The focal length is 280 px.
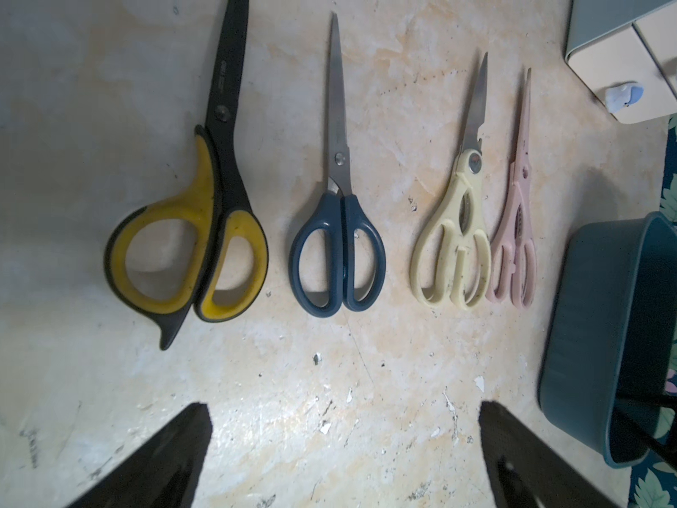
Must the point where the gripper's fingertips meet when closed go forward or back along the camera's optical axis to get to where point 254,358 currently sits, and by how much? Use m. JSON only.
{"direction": "forward", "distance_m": 0.069}

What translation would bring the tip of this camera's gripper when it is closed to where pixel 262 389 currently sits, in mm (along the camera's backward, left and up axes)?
(-72, 48, -23)

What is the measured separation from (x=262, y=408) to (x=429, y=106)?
224mm

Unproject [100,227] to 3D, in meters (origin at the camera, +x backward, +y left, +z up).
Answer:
(-0.130, 0.105, 0.011)

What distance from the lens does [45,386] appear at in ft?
0.41

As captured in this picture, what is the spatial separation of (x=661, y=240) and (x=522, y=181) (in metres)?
0.21

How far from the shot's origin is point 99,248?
0.13 m

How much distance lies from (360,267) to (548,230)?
242mm

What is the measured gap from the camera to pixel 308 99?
169 mm

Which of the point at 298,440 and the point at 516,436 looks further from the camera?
the point at 298,440

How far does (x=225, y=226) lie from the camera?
0.465 ft

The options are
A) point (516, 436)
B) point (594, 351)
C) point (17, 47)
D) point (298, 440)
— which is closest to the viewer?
point (516, 436)

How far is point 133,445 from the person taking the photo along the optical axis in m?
0.14

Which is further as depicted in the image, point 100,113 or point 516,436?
point 100,113

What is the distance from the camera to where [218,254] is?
5.56 inches

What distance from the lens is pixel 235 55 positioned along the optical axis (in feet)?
0.48

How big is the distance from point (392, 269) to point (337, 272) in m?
0.05

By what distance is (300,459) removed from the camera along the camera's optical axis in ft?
0.59

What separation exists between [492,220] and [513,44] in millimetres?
152

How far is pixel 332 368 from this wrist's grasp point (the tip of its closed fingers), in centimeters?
9.5

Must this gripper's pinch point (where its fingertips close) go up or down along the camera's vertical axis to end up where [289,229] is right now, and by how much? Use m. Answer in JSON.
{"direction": "up", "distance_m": 0.065}

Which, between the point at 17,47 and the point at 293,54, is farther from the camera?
the point at 293,54

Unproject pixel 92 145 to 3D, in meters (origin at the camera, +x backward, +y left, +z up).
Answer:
(-0.127, 0.106, 0.044)

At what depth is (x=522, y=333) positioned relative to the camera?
0.29m

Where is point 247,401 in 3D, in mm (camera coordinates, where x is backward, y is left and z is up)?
(-164, 51, -79)

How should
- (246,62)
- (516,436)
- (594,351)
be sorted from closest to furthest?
(516,436) < (246,62) < (594,351)

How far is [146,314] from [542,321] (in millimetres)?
363
